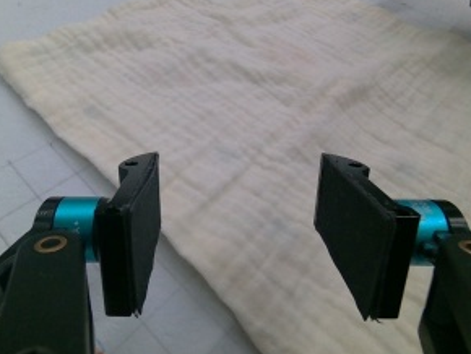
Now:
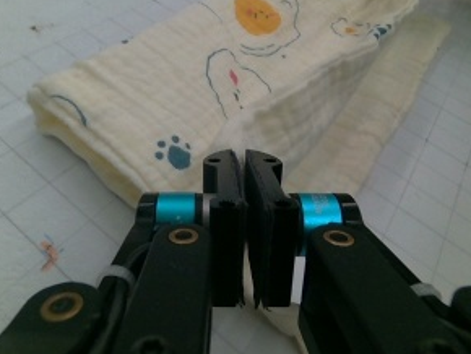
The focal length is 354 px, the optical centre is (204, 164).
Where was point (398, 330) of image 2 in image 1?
on the gripper
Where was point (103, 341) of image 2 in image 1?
on the gripper
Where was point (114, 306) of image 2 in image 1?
on the gripper
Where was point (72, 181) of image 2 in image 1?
hidden
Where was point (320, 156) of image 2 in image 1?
hidden
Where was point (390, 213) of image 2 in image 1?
out of view
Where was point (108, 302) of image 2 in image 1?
on the gripper
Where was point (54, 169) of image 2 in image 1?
hidden
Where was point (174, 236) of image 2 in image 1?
on the gripper
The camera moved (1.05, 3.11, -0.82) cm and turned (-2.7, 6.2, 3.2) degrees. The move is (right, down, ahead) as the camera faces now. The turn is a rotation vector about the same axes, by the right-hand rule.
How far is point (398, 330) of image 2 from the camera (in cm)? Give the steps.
In image 1: it moves with the camera, so can't triangulate
Estimated depth ~ 4.8 cm
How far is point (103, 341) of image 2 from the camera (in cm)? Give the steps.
In image 1: it moves with the camera, so can't triangulate
Estimated depth ~ 5.2 cm
